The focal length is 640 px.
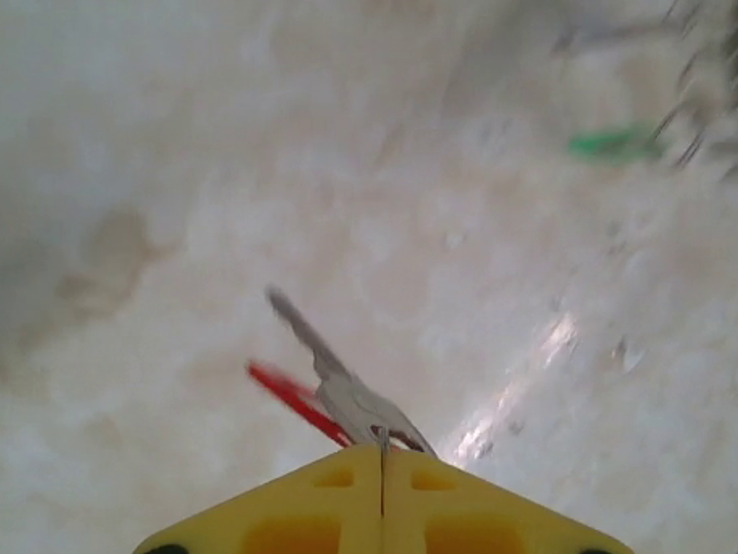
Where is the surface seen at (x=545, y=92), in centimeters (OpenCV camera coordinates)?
(7.8, -8.2, 27.8)

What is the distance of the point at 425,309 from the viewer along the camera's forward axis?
0.25m

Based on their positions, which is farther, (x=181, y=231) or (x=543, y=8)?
(x=543, y=8)

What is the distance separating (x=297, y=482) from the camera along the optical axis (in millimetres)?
81

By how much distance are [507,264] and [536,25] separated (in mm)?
111

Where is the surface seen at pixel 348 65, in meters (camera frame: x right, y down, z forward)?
(-0.008, -0.085, 0.253)

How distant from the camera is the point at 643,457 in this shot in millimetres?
277

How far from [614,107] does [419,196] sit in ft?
0.36

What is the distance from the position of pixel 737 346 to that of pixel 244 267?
0.23 m

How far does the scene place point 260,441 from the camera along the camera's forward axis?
0.760ft

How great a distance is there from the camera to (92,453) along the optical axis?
0.22m

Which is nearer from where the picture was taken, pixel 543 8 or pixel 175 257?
pixel 175 257

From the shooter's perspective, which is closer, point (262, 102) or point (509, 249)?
point (262, 102)

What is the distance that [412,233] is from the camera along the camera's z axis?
0.836ft

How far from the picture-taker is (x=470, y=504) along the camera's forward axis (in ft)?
0.24

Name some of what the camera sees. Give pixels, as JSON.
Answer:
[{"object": "red-headed key", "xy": [338, 393]}]

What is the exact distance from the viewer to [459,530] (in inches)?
2.89

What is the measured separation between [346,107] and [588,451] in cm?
17.5
